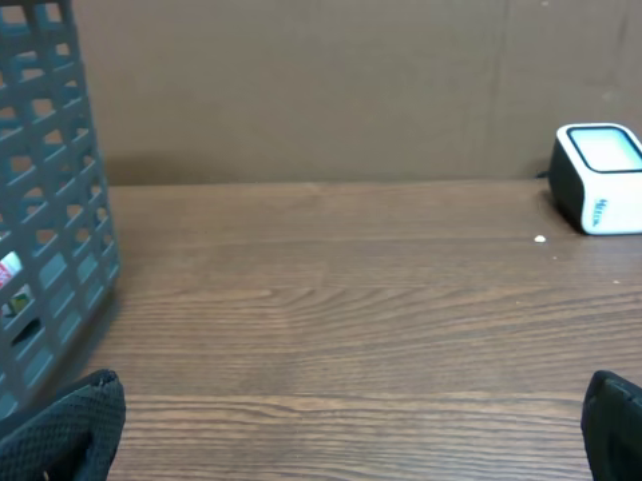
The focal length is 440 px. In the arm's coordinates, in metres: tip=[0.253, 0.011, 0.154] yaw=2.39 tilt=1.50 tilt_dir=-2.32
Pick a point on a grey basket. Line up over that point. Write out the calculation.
Grey basket: pixel (11, 171)
Where the gripper would land: below the image
Gap right in the image ≈ -0.185 m
Gap up in the image ≈ 0.157 m
Image right, in the arm's axes = (cos(yaw), sin(yaw)) = (cos(2.39), sin(2.39)) = (-0.731, 0.683)
Image up, in the arm's axes = (-sin(yaw), cos(yaw)) = (-0.683, -0.731)
Move = gap right * image right + gap up * image up = -0.185 * (-0.731, 0.683) + 0.157 * (-0.683, -0.731) = (0.028, -0.241) m
Target = tip + move = (0.253, 0.011) + (0.028, -0.241) = (0.281, -0.230) m
Length of the move = sqrt(0.028^2 + (-0.241)^2) = 0.243 m
Lined up already (within 0.02 m)? 0.243 >= 0.02, so no
